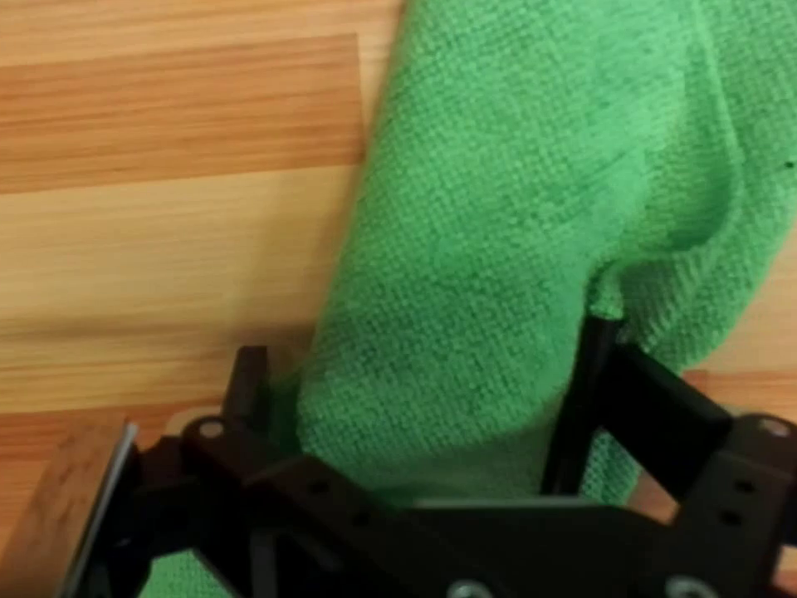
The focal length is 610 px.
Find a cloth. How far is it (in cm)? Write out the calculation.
Location: (608, 129)
Opposite edges: (365, 174), (756, 287)
Size in the image = sqrt((756 - 365)^2 + (287 - 174)^2) = 407 px
True size: about 9.8 cm
Depth = focal length * true size / size in the image = 610 * 9.8 / 407 = 14.7 cm
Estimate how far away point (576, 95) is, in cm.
14.2
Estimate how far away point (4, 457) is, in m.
0.190
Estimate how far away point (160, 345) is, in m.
0.180
